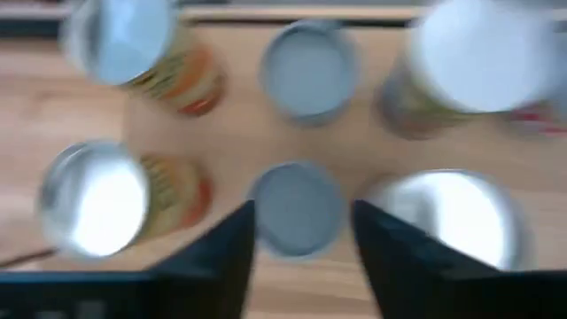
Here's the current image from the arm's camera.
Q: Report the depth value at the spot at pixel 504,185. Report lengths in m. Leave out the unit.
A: 0.231
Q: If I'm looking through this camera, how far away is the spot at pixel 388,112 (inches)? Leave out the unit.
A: 8.7
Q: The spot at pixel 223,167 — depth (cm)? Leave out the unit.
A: 26.4
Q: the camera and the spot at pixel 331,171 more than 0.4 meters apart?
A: no
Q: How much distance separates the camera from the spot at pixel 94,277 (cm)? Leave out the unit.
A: 3.5
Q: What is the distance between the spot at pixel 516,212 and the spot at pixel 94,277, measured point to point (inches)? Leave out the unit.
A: 11.4
